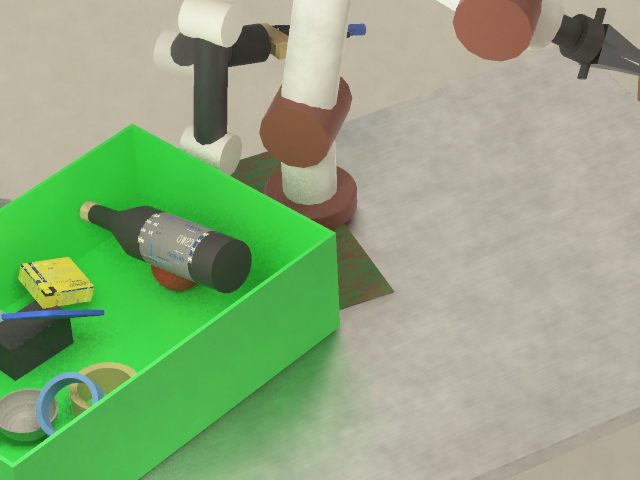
Report the depth value at the phone at x=52, y=314. Answer in feet. Answer in JSON. -> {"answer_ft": 11.1}
At what distance from the camera does the bottle at x=175, y=245 appear, in feet? Answer in JSON. -> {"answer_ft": 11.5}
Checking: how far is the bottle at x=175, y=245 from the phone at x=52, y=314, in feet? Answer in JSON. -> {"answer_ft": 0.7}
How far does the camera sit from the box at x=32, y=341, in feet? Answer in JSON. -> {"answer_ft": 11.6}
camera to the spot at x=142, y=311 distance pls
Answer in feet. Answer in JSON. -> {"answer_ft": 12.0}
